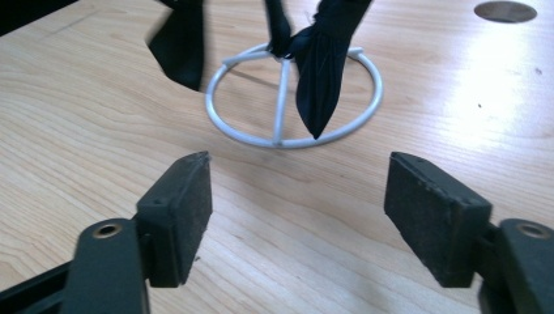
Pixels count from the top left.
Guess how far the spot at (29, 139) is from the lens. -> The spot at (29, 139) sits about 22.4 centimeters away.
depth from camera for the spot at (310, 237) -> Somewhere near 14.4 centimeters.
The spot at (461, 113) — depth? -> About 18.8 centimeters from the camera.
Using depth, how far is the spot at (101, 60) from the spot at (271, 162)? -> That's roughly 24.1 centimeters.
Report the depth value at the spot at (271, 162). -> Roughly 17.8 centimeters.
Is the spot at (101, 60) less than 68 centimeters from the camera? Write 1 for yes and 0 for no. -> 1
